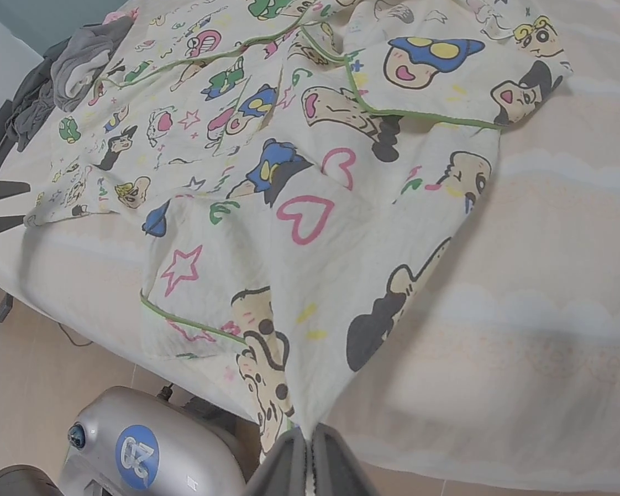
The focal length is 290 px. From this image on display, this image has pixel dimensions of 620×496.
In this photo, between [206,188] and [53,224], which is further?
[53,224]

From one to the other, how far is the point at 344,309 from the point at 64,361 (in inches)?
48.77

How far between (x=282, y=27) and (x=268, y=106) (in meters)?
0.117

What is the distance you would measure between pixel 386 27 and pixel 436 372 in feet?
0.766

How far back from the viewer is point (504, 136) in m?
0.134

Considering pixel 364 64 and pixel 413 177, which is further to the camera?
pixel 364 64

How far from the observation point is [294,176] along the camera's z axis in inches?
4.70

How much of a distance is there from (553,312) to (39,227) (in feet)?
1.676

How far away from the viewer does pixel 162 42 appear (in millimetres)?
350

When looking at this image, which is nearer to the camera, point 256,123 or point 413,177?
point 413,177

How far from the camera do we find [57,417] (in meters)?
0.719

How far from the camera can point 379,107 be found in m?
0.140

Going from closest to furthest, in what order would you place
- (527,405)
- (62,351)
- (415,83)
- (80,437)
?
(527,405) → (415,83) → (80,437) → (62,351)

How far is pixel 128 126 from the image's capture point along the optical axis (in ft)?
0.916

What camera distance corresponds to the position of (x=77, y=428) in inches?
13.74

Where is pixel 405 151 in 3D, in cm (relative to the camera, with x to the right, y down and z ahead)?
(4.8, -4.9, 14.0)

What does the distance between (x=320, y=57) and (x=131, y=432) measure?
0.514 metres

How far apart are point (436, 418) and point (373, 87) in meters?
0.165

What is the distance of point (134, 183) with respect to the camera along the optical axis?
0.230 m

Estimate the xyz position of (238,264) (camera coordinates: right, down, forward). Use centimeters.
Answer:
(-2.9, 0.6, 11.5)

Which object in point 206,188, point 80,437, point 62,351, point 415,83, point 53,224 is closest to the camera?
point 415,83

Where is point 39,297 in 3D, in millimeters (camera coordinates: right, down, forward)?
(-322, 49, 255)

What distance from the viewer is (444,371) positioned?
0.353ft
